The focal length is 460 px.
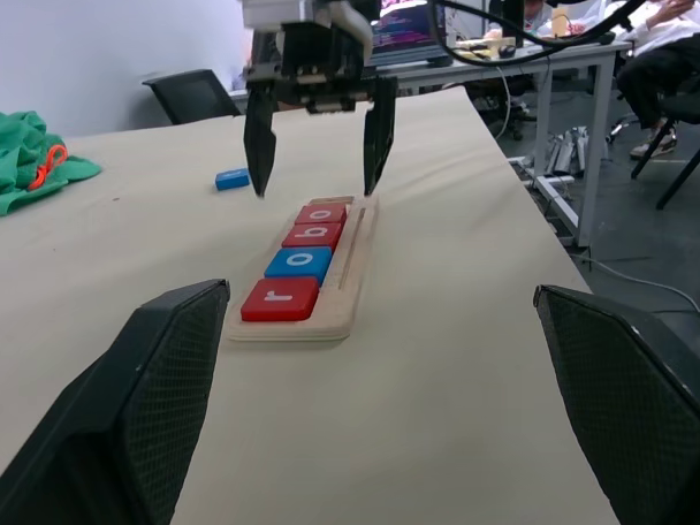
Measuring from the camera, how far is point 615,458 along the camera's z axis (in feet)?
0.234

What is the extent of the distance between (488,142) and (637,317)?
39.1 cm

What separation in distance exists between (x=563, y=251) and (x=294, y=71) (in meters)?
0.174

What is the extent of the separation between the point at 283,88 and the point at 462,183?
0.151 metres

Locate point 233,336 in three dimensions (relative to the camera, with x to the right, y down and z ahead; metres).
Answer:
(-0.051, 0.032, 0.196)

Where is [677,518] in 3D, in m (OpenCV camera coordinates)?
(0.044, 0.034, 0.059)

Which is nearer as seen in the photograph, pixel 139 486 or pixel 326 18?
pixel 139 486

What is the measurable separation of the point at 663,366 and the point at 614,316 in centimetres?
1.3

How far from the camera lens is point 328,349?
0.610 feet

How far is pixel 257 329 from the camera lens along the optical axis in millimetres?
194

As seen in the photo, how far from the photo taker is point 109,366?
6.3 cm

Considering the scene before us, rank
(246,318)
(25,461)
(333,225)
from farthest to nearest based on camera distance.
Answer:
1. (333,225)
2. (246,318)
3. (25,461)

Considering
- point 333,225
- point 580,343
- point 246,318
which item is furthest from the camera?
point 333,225

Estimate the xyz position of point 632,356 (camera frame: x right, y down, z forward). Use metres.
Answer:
(0.043, 0.014, 0.068)

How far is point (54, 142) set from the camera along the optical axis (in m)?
0.559

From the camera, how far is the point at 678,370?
0.062m

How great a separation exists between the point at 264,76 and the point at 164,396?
0.234 m

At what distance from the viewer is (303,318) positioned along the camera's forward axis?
195 mm

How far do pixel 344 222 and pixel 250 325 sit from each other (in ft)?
0.347

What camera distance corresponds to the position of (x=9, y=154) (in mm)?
486

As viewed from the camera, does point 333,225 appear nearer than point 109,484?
No

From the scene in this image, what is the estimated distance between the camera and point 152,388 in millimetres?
63

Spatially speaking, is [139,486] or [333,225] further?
[333,225]
